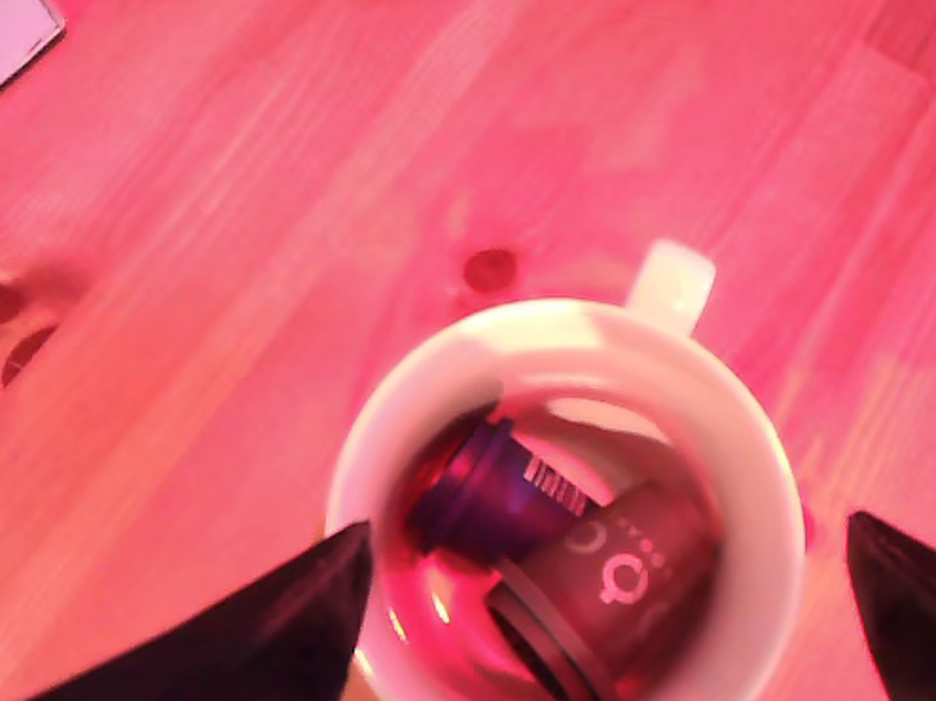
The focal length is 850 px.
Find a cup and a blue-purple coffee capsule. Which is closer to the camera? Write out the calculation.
Cup: pixel (630, 357), depth: about 15.7 cm
Blue-purple coffee capsule: pixel (491, 503), depth: about 17.7 cm
Depths: 15.7 < 17.7
Answer: cup
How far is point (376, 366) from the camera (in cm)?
22.9
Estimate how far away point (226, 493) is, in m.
0.216
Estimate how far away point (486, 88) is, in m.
0.255
